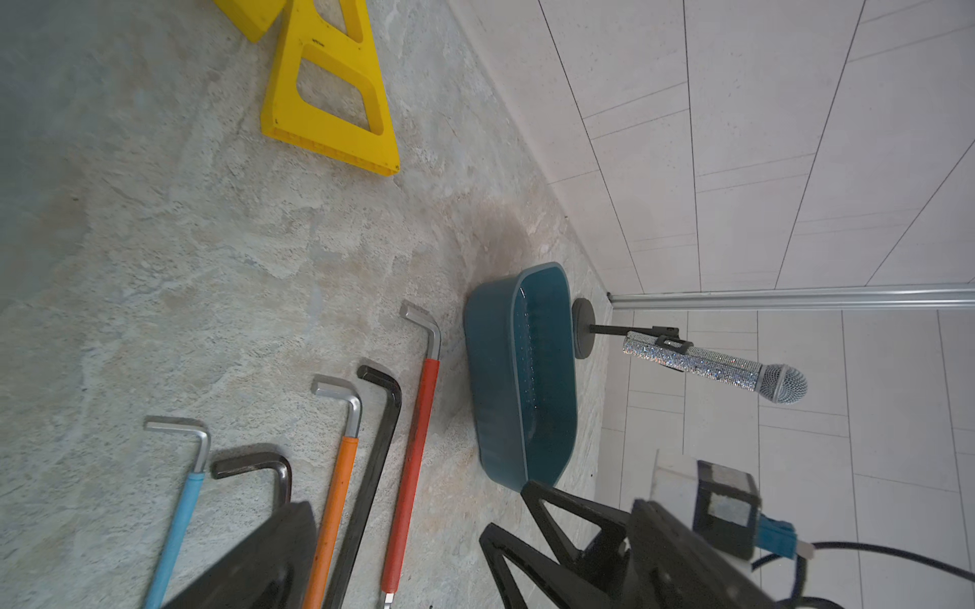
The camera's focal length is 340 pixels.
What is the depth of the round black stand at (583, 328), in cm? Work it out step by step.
Physical size: about 10.8 cm
Opposite edges: (582, 298), (585, 357)
Apparent size = sqrt((585 - 582)^2 + (357 - 298)^2) = 59 px
Distance = focal length * physical size / apparent size = 340 * 10.8 / 59 = 62.2 cm
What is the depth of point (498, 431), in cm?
35.0
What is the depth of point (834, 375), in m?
0.66
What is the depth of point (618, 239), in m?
0.67
